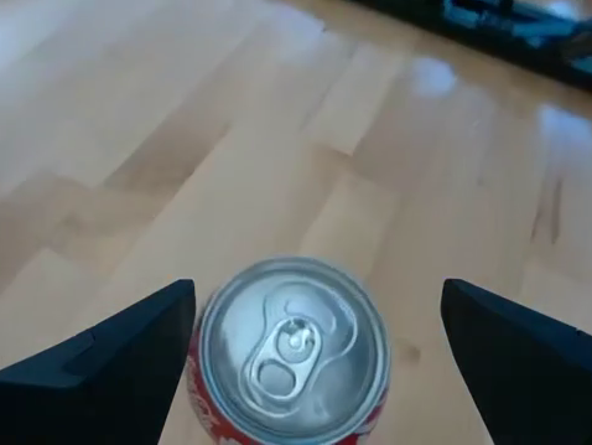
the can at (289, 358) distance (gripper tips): 2.0 centimetres
